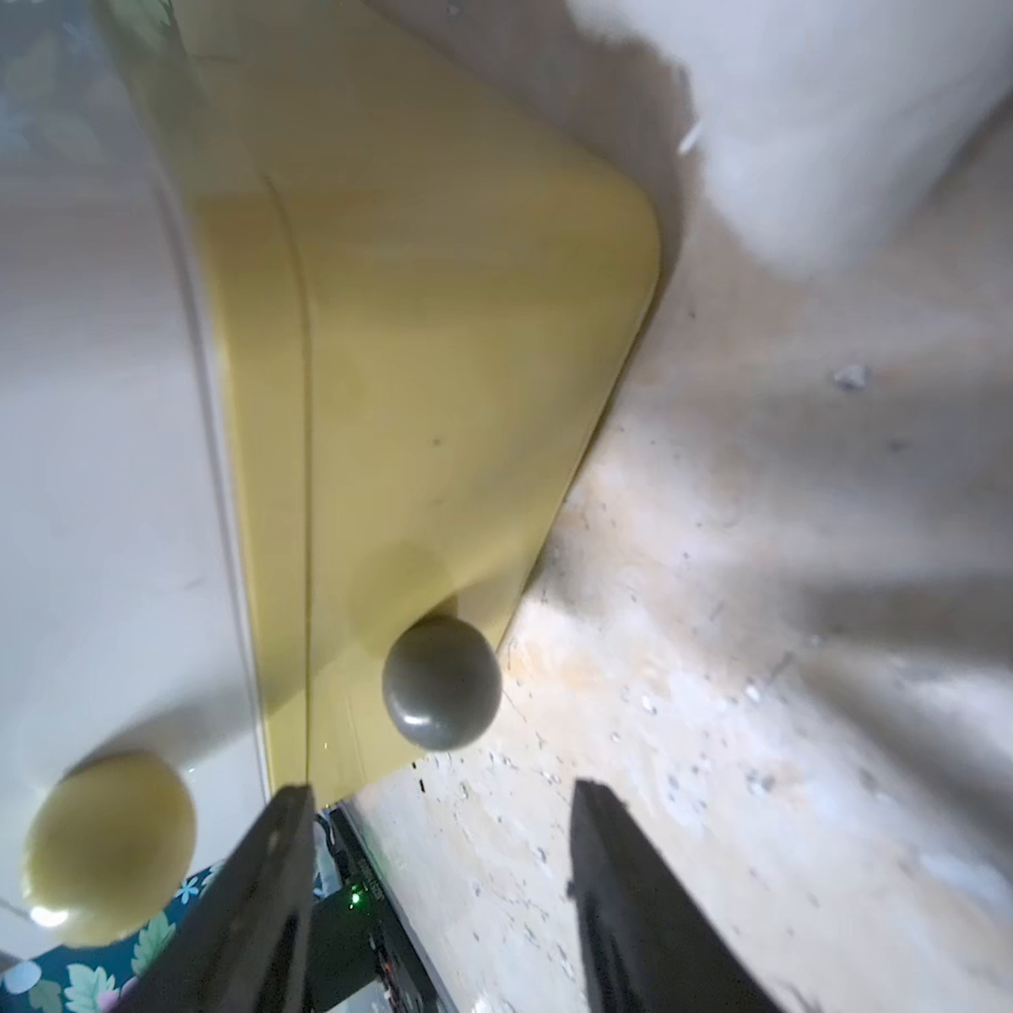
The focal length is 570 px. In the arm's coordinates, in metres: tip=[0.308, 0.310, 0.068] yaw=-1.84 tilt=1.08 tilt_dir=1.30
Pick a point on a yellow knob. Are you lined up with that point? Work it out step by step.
Yellow knob: pixel (113, 847)
Spot straight below the gripper: (669, 696)
Error right in the picture ≈ -0.028 m
Error up in the picture ≈ -0.011 m
Picture right, in the arm's axes = (cos(yaw), sin(yaw)) = (cos(-1.84), sin(-1.84)) = (-0.266, -0.964)
Picture up, in the arm's axes = (-sin(yaw), cos(yaw)) = (0.964, -0.266)
Move = error right * picture right + error up * picture up = -0.028 * (-0.266, -0.964) + (-0.011) * (0.964, -0.266) = (-0.003, 0.030) m
Goal = tip + move = (0.308, 0.310) + (-0.003, 0.030) = (0.305, 0.340) m
Length of the move = sqrt((-0.003)^2 + 0.030^2) = 0.030 m
Lined up (within 0.02 m)? 0.030 >= 0.02, so no
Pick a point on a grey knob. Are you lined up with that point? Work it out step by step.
Grey knob: pixel (441, 683)
Spot straight below the gripper: (669, 696)
Error right in the picture ≈ -0.024 m
Error up in the picture ≈ 0.001 m
Picture right, in the arm's axes = (cos(yaw), sin(yaw)) = (cos(-1.84), sin(-1.84)) = (-0.266, -0.964)
Picture up, in the arm's axes = (-sin(yaw), cos(yaw)) = (0.964, -0.266)
Move = error right * picture right + error up * picture up = -0.024 * (-0.266, -0.964) + 0.001 * (0.964, -0.266) = (0.007, 0.023) m
Goal = tip + move = (0.308, 0.310) + (0.007, 0.023) = (0.315, 0.333) m
Length of the move = sqrt(0.007^2 + 0.023^2) = 0.024 m
Lined up (within 0.02 m)? 0.024 >= 0.02, so no
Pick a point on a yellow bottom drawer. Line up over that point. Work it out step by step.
Yellow bottom drawer: pixel (424, 394)
Spot straight below the gripper: (669, 696)
Error right in the picture ≈ -0.014 m
Error up in the picture ≈ 0.063 m
Picture right, in the arm's axes = (cos(yaw), sin(yaw)) = (cos(-1.84), sin(-1.84)) = (-0.266, -0.964)
Picture up, in the arm's axes = (-sin(yaw), cos(yaw)) = (0.964, -0.266)
Move = error right * picture right + error up * picture up = -0.014 * (-0.266, -0.964) + 0.063 * (0.964, -0.266) = (0.064, -0.003) m
Goal = tip + move = (0.308, 0.310) + (0.064, -0.003) = (0.372, 0.307) m
Length of the move = sqrt(0.064^2 + (-0.003)^2) = 0.064 m
Already lined up (within 0.02 m)? 0.064 >= 0.02, so no
